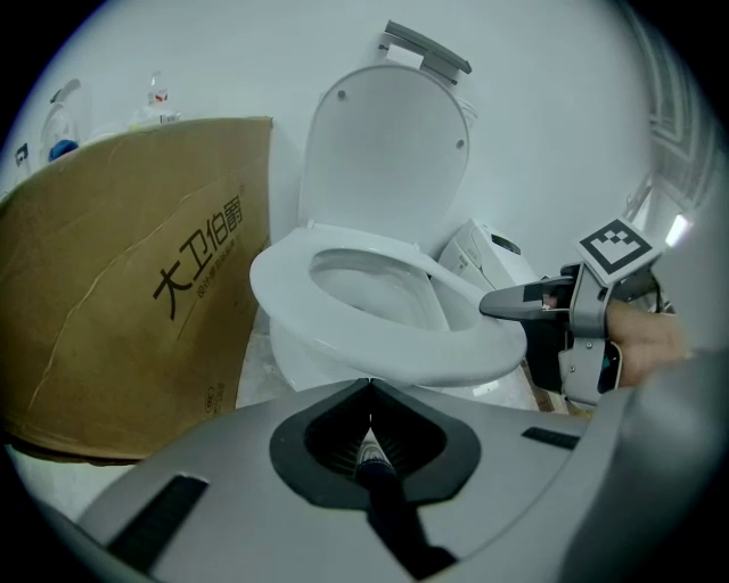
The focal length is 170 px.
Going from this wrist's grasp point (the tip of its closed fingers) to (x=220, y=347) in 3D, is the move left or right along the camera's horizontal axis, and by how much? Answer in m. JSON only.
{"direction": "left", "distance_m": 0.380}

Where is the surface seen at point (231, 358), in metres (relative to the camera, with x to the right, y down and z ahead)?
(-0.397, 0.195, 0.416)

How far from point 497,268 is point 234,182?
83.9 centimetres

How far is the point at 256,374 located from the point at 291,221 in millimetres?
624

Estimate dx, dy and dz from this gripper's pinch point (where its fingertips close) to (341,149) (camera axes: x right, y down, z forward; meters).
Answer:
(-0.058, -0.344, 0.180)

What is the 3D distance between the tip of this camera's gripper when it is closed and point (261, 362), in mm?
597

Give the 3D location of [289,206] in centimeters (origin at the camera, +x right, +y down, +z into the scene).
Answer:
(-31.7, -35.8, 64.1)

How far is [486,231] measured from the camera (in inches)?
23.95

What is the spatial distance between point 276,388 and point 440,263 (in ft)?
2.94

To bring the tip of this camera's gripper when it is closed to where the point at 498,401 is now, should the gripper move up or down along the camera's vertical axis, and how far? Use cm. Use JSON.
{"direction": "down", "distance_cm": 49.6}

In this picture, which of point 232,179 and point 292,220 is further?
point 292,220

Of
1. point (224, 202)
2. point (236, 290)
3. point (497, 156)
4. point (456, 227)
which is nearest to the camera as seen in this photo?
point (224, 202)

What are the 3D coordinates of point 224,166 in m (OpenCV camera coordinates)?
(-0.306, -0.273, 0.260)

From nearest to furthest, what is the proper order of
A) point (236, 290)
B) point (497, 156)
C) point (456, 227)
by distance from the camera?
point (236, 290)
point (497, 156)
point (456, 227)

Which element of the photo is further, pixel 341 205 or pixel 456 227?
pixel 456 227

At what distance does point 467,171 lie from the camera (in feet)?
1.92

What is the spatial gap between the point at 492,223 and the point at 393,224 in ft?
2.43

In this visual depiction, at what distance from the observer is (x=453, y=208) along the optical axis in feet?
2.36

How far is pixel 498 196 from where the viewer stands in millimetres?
664

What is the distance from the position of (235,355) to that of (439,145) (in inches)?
30.89

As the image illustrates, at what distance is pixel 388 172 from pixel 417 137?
100 millimetres

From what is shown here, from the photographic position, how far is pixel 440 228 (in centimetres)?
79.6

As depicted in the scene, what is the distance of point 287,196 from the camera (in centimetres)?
60.7

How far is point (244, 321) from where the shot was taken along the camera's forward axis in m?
0.51

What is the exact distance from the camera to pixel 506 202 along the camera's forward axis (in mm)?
684

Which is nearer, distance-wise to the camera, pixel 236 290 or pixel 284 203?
pixel 236 290

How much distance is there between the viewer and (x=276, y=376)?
520 mm
